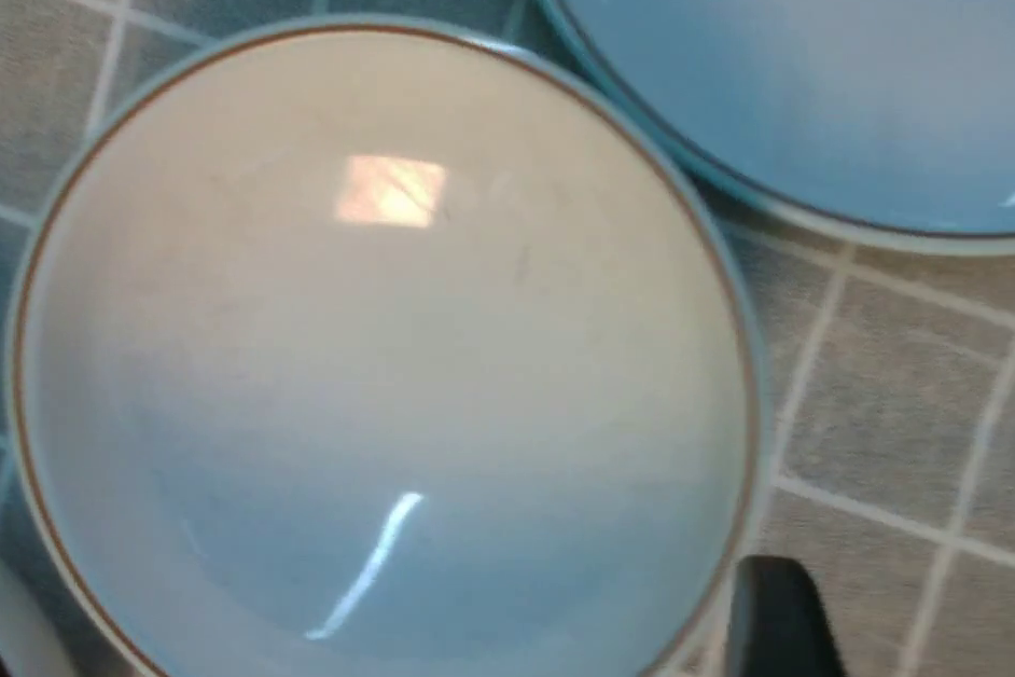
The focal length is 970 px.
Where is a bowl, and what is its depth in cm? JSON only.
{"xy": [384, 383], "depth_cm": 20.1}
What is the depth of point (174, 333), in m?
0.199
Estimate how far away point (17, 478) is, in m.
0.203
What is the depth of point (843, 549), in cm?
20.3
